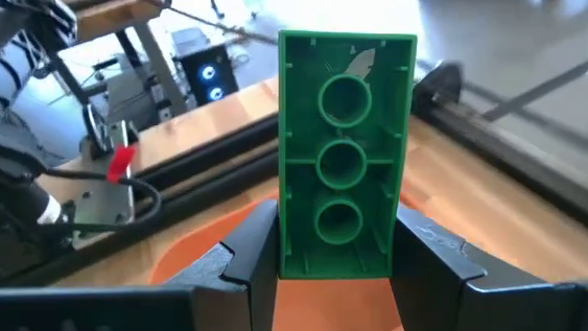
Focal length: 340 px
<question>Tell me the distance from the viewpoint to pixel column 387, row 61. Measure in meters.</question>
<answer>0.088m</answer>
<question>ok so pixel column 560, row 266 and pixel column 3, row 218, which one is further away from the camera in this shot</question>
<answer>Pixel column 3, row 218</answer>
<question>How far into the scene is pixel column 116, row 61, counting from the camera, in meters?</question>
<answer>2.640m</answer>
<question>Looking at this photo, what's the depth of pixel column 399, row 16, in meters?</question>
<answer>2.488m</answer>
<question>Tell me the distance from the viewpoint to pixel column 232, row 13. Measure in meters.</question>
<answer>3.144m</answer>
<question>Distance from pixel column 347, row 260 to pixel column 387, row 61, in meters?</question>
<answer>0.055m</answer>
